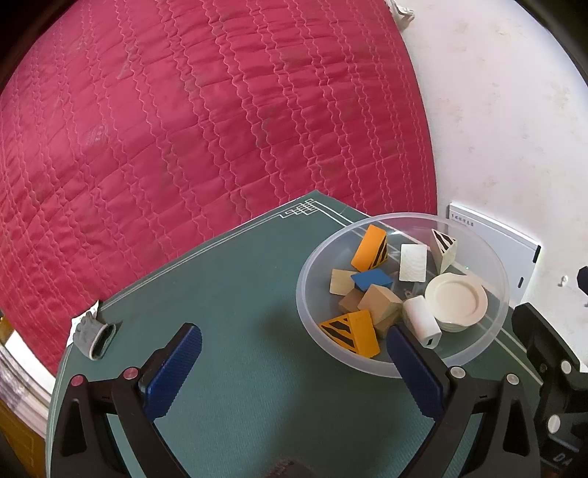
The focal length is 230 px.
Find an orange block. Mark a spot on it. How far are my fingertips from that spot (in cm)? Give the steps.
Where the fingertips would meet: pixel (294, 317), depth ≈ 13.1 cm
Orange block: pixel (370, 254), depth ≈ 26.2 cm
Forward = object depth − fingertip depth = 26.2 − 13.1 = 13.1 cm
Right of the fingertips ≈ 9.1 cm
Down from the fingertips ≈ -3.9 cm
Distance = √(forward² + right² + down²) = √(13.1² + 9.1² + (-3.9)²) = 16.4 cm
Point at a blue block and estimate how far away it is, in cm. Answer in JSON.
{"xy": [364, 279], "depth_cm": 23.0}
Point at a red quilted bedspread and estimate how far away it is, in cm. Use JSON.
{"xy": [156, 125], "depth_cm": 34.4}
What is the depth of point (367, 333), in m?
0.18
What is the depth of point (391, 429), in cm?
12.2
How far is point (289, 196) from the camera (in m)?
0.53
